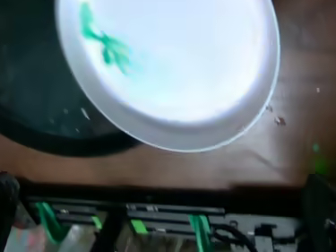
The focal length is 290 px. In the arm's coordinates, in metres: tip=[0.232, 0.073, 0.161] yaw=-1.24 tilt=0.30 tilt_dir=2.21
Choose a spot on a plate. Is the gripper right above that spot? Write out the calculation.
Plate: pixel (166, 30)
Spot straight below the gripper: (214, 37)
Offset right in the picture ≈ -0.039 m
Offset up in the picture ≈ 0.001 m
Picture right, in the arm's axes = (cos(yaw), sin(yaw)) = (cos(-1.24), sin(-1.24)) = (0.325, -0.946)
Picture up, in the arm's axes = (-sin(yaw), cos(yaw)) = (0.946, 0.325)
Move = offset right × picture right + offset up × picture up = -0.039 × (0.325, -0.946) + 0.001 × (0.946, 0.325) = (-0.012, 0.037) m
Goal = tip + move = (0.232, 0.073) + (-0.012, 0.037) = (0.220, 0.110) m
Length of the move = √((-0.012)² + 0.037²) = 0.039 m
Lined up (within 0.02 m)? 0.039 ≥ 0.02, so no
